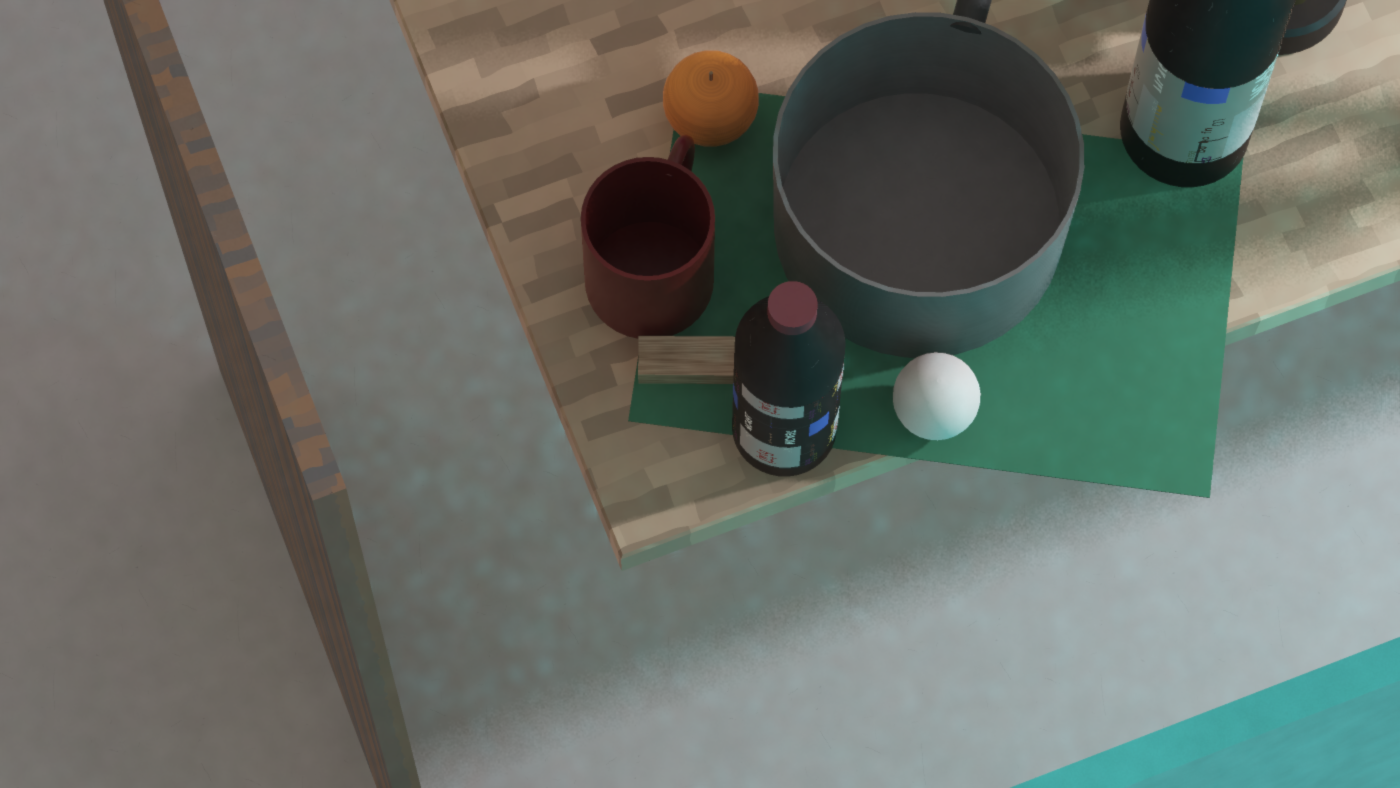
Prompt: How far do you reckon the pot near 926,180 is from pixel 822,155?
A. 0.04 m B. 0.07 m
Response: B

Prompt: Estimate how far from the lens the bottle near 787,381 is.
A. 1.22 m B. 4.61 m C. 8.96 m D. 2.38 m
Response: D

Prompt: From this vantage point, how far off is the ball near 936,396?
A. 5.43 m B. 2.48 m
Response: B

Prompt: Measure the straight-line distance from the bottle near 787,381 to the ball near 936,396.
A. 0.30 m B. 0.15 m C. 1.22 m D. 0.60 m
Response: B

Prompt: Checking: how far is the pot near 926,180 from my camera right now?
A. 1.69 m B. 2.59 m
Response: B

